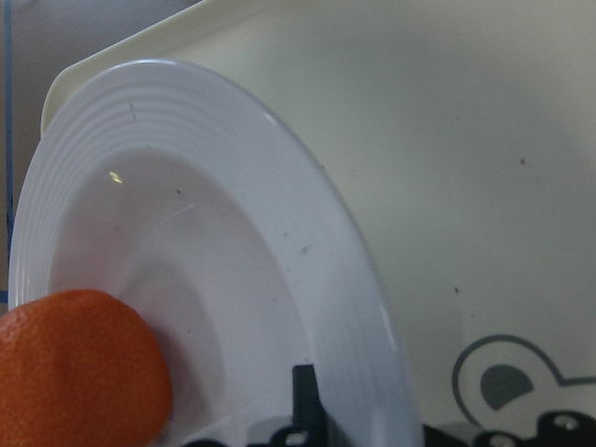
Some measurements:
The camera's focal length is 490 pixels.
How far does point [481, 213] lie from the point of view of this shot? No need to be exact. Looking through the camera, point [481, 213] is about 17 cm away.
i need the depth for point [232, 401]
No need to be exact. Point [232, 401] has a depth from the camera of 22 cm.
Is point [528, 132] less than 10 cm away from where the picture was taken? No.
